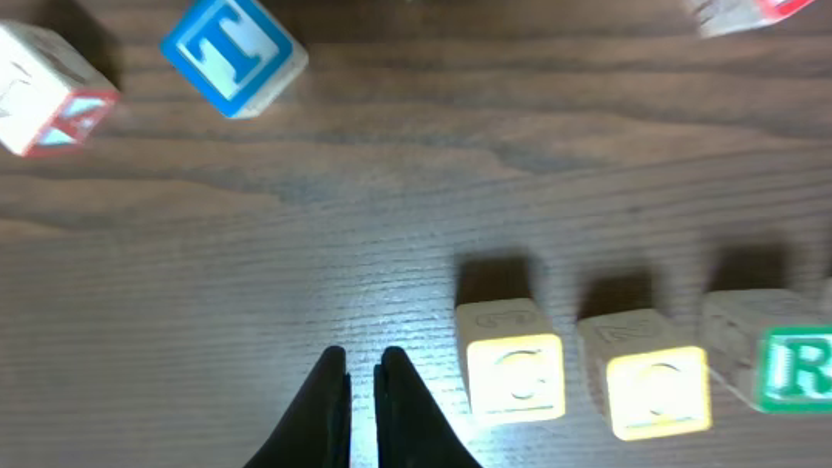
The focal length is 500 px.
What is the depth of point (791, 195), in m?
0.18
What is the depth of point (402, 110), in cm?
17.7
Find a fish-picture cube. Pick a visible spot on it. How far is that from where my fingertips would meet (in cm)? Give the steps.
Where the fingertips would meet: pixel (353, 376), depth ≈ 9.5 cm
Fish-picture cube: pixel (229, 48), depth ≈ 14.6 cm
Forward = object depth - fingertip depth = 14.6 - 9.5 = 5.1 cm
Right of the fingertips ≈ -3.7 cm
Down from the fingertips ≈ -7.8 cm
Straight-line distance = √(forward² + right² + down²) = √(5.1² + (-3.7)² + (-7.8)²) = 10.0 cm
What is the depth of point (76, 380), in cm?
20.3
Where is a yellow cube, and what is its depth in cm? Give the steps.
Position in the image: (511, 346)
Edge pixels: (505, 299), (519, 420)
Span in pixels = √((519 - 505)² + (420 - 299)²) = 122 px
Real span ≈ 4.1 cm
Depth = focal length × real span / span in pixels = 500 × 4.1 / 122 = 16.8 cm
